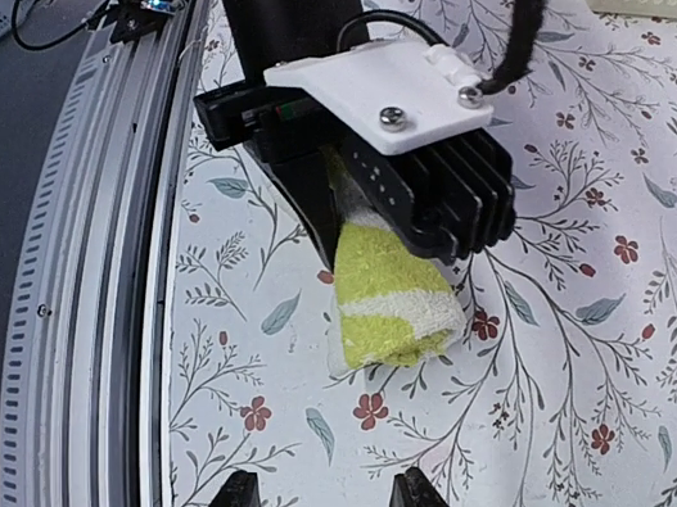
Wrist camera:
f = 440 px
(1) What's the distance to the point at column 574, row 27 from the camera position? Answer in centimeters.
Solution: Roughly 27.8cm.
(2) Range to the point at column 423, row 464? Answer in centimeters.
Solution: Roughly 19.7cm.
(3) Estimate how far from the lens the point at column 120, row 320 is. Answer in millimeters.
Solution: Roughly 272mm.
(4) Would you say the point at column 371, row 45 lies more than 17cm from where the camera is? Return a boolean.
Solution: False
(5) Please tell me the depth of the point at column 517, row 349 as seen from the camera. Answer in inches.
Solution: Roughly 8.2in.
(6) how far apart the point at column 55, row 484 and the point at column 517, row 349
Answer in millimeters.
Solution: Roughly 308mm.
